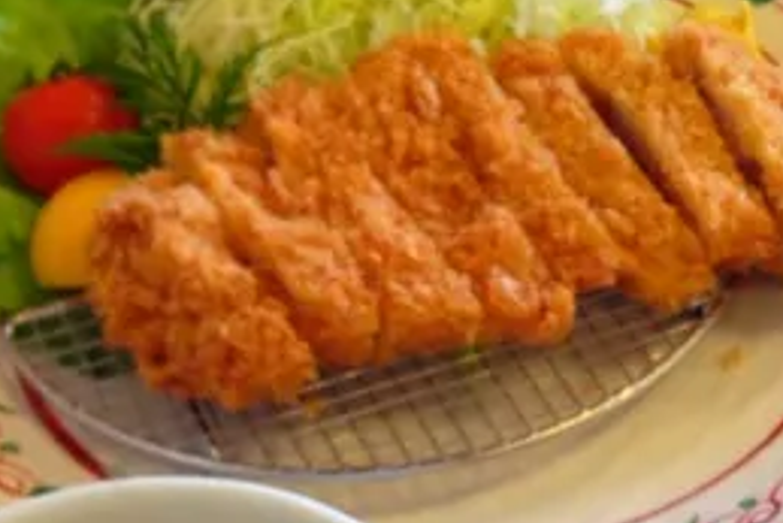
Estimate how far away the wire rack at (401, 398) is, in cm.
54.9
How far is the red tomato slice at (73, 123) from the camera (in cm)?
58.2
